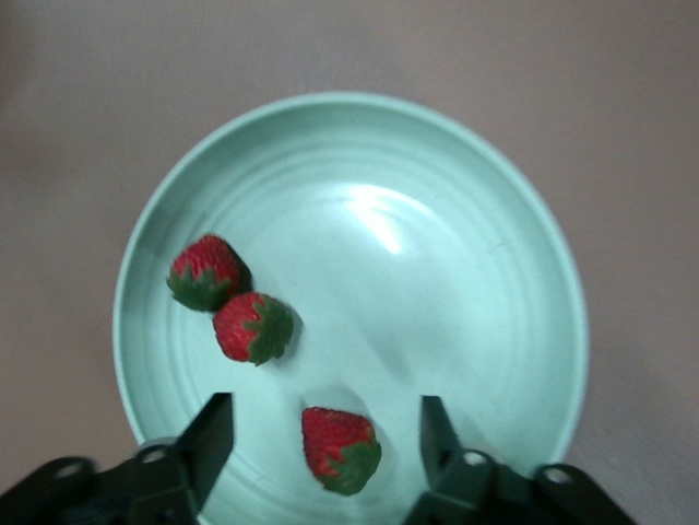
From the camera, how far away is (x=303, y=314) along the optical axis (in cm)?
19.7

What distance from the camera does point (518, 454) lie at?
163 millimetres

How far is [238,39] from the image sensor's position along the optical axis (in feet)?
0.697

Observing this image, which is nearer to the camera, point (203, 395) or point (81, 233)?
point (203, 395)

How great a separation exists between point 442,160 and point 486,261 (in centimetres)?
4.6

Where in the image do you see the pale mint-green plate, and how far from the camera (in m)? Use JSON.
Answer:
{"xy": [436, 273], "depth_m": 0.185}

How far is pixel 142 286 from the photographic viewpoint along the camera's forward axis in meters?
0.199

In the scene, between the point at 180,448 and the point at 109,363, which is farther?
the point at 109,363

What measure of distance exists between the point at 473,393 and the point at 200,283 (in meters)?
0.125

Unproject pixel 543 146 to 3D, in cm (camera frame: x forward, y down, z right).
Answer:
(18.0, -5.2, 8.1)

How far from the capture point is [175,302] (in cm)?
20.5

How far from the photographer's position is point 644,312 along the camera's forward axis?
0.560 ft

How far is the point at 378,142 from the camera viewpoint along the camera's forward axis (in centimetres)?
18.3

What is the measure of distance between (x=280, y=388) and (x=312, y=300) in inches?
1.76

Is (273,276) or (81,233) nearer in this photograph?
(273,276)

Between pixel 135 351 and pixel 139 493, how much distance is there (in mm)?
123

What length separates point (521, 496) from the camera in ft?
0.340

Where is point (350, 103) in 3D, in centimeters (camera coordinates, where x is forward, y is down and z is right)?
(17.4, -6.8, -0.1)
